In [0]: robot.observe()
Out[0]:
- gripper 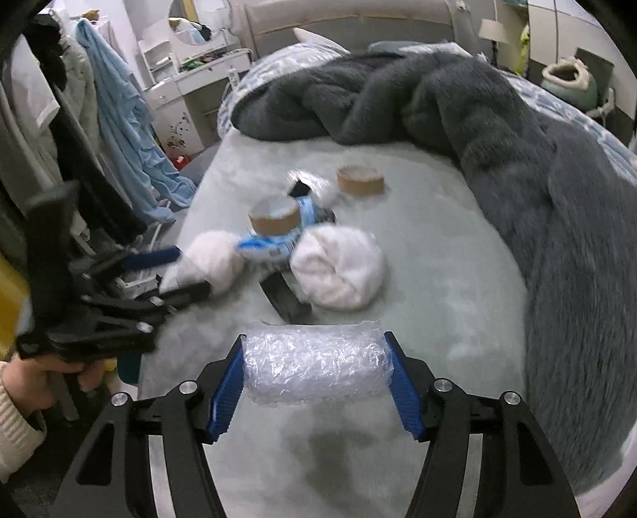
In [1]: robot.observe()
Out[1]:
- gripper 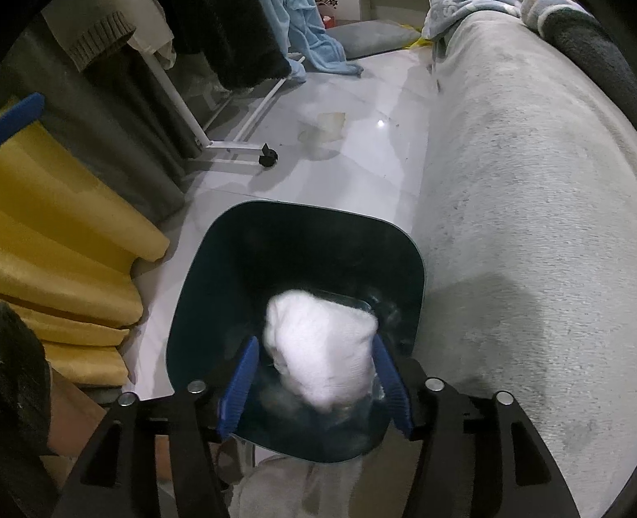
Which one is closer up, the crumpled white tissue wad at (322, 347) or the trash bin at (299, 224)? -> The crumpled white tissue wad
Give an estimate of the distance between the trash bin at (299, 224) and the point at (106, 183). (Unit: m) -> 0.485 m
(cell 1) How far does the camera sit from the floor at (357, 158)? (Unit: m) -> 0.605 m
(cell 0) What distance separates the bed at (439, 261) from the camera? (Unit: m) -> 0.210 m
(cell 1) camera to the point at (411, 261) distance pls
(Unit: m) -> 0.218 m
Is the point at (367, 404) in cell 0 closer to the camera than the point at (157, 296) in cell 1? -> Yes
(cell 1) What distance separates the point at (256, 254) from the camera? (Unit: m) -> 0.319 m
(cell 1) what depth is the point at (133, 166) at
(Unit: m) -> 0.434 m
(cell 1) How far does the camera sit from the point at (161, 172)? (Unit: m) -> 0.523 m
